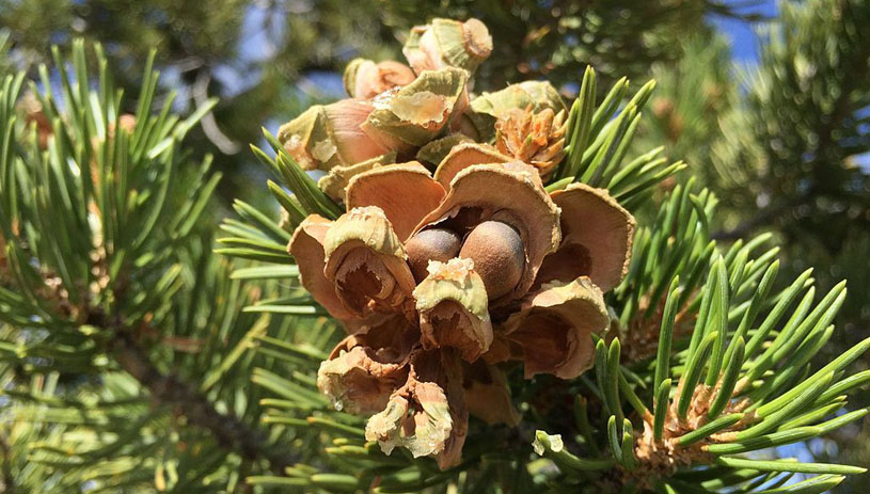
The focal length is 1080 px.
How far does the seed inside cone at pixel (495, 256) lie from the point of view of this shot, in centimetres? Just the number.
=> 18
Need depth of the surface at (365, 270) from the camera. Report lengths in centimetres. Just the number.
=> 18
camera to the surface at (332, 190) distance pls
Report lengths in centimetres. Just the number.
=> 20
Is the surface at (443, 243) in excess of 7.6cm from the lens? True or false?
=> True.
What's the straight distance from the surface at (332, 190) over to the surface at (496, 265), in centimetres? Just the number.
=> 4
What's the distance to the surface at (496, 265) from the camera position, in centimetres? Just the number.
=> 18
